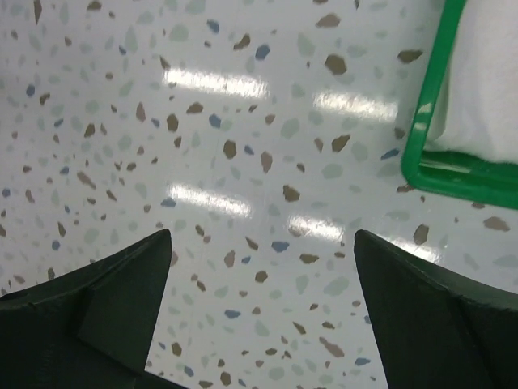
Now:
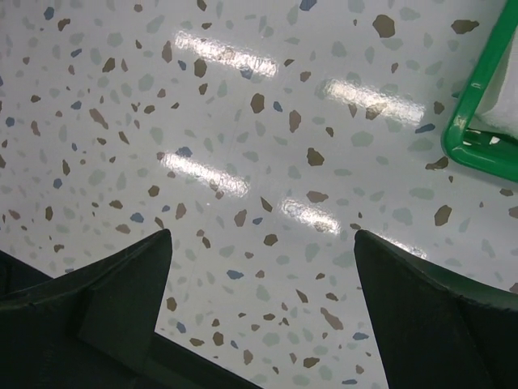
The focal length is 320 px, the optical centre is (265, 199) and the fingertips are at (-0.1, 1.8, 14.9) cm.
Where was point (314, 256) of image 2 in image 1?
[305, 287]
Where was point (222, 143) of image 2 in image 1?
[202, 190]
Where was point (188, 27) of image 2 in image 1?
[157, 87]
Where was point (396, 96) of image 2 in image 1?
[357, 127]
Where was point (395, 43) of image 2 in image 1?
[348, 79]
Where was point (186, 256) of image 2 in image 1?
[184, 301]
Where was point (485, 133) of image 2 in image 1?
[443, 153]
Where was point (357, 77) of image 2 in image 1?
[318, 114]
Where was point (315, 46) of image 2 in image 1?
[275, 91]
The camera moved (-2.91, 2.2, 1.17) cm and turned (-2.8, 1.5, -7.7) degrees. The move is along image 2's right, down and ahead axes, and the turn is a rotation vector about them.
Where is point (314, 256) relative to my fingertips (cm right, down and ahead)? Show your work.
Match in image 1: (305, 287)
Lens distortion: small
Without the rotation = (305, 287) rotated by (2.8, -1.5, 7.7) degrees = (285, 274)
Shift in x = 285 - 314 = -29 px
Pixels from centre = 285 - 265 = 20 px
Depth = (focal length × move right - pixels from centre × move ahead) / shift = (320 × (-2.91) - 20 × 1.17) / (-29) = (-931.2 - 23.4) / (-29) = -954.6 / (-29) = 32.9 cm
Right of the camera = (x - centre x) × depth / focal length = (314 - 265) × 32.9 / 320 = 5.0 cm
Down from the camera = (y - centre y) × depth / focal length = (256 - 199) × 32.9 / 320 = 5.9 cm
Offset = (right, down, depth) - fingertips = (5.0, 5.9, 32.9) - (-0.1, 1.8, 14.9) = (5.1, 4.1, 18.0) cm
Between the fingers? no
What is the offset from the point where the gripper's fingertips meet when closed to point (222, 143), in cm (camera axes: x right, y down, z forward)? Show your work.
Match in image 1: (202, 190)
Lens distortion: small
Without the rotation = (202, 190) rotated by (2.8, -1.5, 7.7) degrees = (196, 165)
Shift in x = 196 - 222 = -26 px
Pixels from centre = 196 - 265 = -69 px
Depth = (focal length × move right - pixels from centre × move ahead) / shift = (320 × (-2.91) - (-69) × 1.17) / (-26) = (-931.2 - (-80.73)) / (-26) = -850.47 / (-26) = 32.7 cm
Right of the camera = (x - centre x) × depth / focal length = (222 - 265) × 32.7 / 320 = -4.4 cm
Down from the camera = (y - centre y) × depth / focal length = (143 - 199) × 32.7 / 320 = -5.7 cm
Offset = (right, down, depth) - fingertips = (-4.4, -5.7, 32.7) - (-0.1, 1.8, 14.9) = (-4.3, -7.5, 17.8) cm
Between the fingers? no
